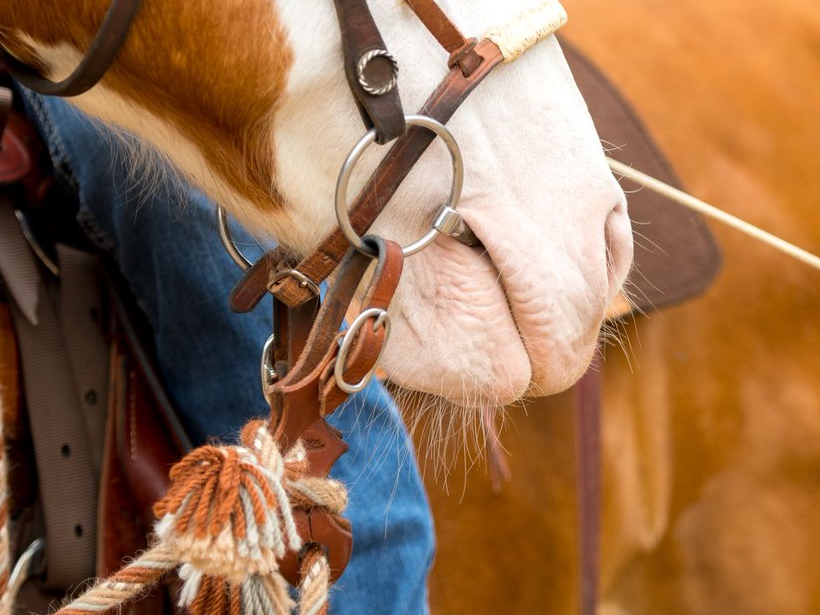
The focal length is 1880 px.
In camera coordinates, the round metal bit ring near 355,158 has a depth of 1017 millimeters.
The estimated depth of the stitched leather strap near 365,199 from the camera is 1042 millimeters.
Along the camera's viewing axis, pixel 500,368 is 1074 millimeters out.
The distance of the round metal bit ring near 355,158 from pixel 500,368 is about 153 millimeters.
Looking through the camera, pixel 343,209 is about 1033 millimeters away.
The camera depth at pixel 309,129 is 1046 millimeters.
